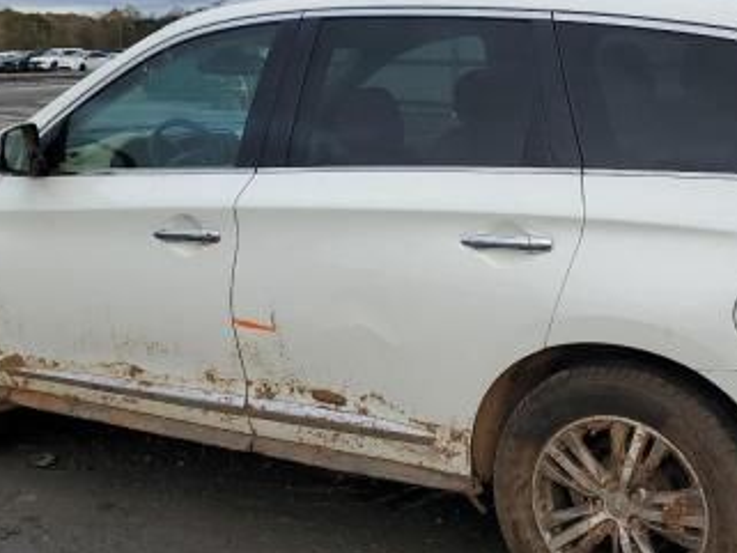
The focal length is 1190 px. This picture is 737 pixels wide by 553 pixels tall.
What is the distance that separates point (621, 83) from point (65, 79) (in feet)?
169

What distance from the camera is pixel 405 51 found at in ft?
12.6

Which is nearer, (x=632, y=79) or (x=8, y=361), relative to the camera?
(x=632, y=79)

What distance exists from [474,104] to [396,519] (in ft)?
5.16

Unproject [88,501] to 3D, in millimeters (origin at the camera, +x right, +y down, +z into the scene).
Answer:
(-1056, 855, 4599)

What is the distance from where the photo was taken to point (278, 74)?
13.3ft

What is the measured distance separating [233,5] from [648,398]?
6.78ft

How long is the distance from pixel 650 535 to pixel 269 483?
5.95 feet

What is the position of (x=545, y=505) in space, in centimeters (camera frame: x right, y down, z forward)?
(52, 68, 348)

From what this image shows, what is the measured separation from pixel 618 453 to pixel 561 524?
1.05 feet

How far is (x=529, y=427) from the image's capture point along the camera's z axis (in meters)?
3.43

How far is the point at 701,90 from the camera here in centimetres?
325

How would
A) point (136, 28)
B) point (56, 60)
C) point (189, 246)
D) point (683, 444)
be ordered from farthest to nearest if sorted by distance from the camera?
point (136, 28) → point (56, 60) → point (189, 246) → point (683, 444)

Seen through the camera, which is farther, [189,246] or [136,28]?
[136,28]

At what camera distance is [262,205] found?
12.6 ft

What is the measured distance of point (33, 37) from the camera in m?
80.8

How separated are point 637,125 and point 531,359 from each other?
72 centimetres

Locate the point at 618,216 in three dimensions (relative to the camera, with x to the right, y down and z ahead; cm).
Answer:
(68, -16, 320)

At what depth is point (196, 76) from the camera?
4.27 m

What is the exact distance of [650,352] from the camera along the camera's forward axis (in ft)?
10.3

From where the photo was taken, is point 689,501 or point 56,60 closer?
point 689,501

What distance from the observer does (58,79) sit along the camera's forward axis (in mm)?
52700

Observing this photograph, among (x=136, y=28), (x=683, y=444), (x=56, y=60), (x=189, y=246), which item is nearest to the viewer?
(x=683, y=444)
